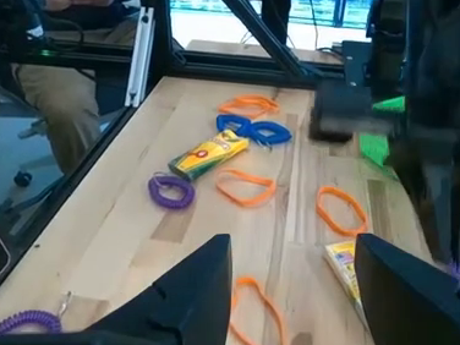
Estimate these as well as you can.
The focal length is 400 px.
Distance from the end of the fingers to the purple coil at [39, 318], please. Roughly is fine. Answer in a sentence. The purple coil at [39, 318] sits 11 inches from the gripper's fingertips.
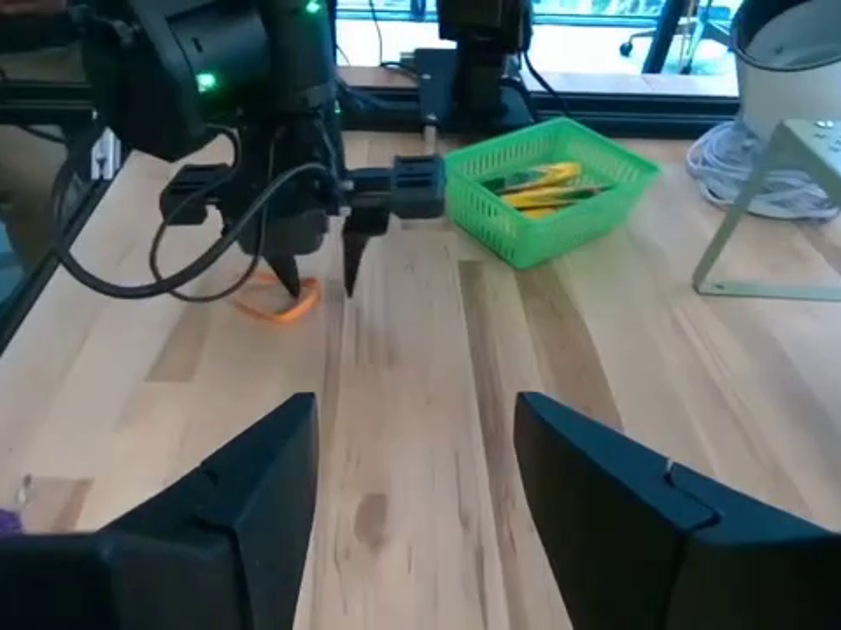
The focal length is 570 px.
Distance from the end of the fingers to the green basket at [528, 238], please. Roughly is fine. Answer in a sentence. The green basket sits 13 inches from the gripper's fingertips.
